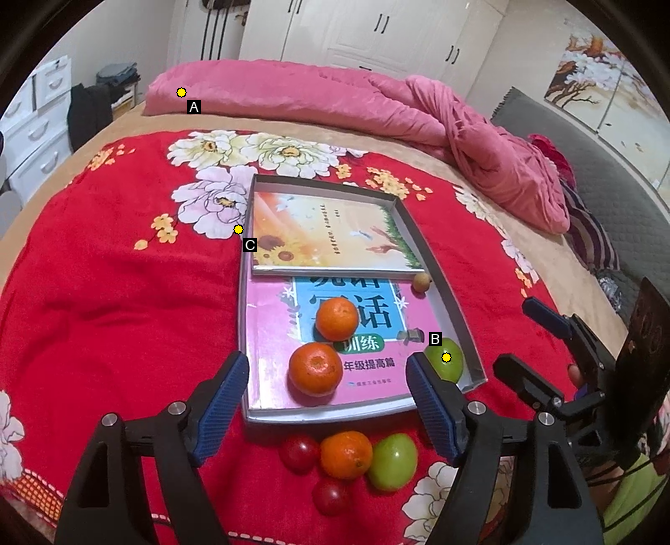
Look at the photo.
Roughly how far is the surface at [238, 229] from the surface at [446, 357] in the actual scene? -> 26.3 cm
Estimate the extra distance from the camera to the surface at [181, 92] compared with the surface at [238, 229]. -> 16.4 cm
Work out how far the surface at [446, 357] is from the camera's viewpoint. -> 21.1 cm
